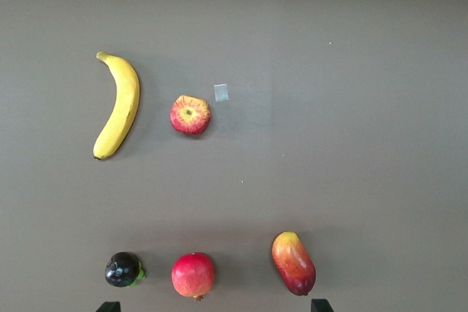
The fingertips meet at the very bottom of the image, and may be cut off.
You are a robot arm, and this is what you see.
Prompt: How far are you from the apple at (190, 115)? Measure from the fingertips. (in centimeters) A rough figure will do. Number only.
Response: 42

